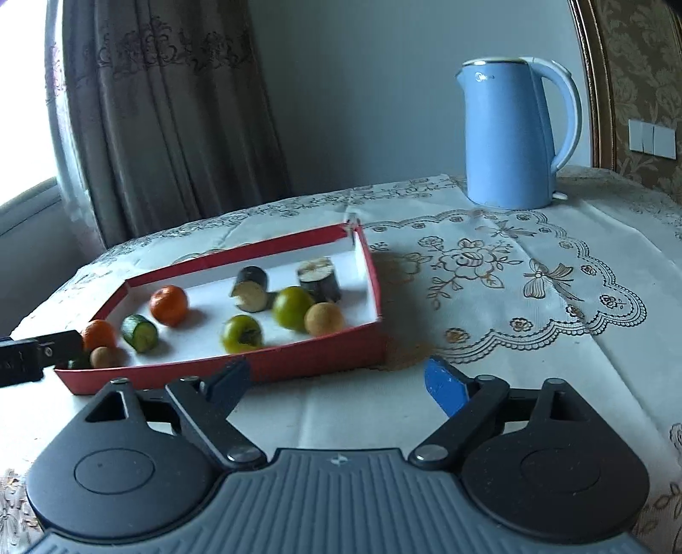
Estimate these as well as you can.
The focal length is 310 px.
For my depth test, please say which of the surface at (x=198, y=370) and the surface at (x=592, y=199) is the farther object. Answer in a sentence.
Of the surface at (x=198, y=370) and the surface at (x=592, y=199), the camera is farther from the surface at (x=592, y=199).
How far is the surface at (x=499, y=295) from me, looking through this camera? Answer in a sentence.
In this image, the depth of the surface at (x=499, y=295) is roughly 24.5 cm.
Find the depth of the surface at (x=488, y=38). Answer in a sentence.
The picture puts the surface at (x=488, y=38) at a depth of 72.3 cm.
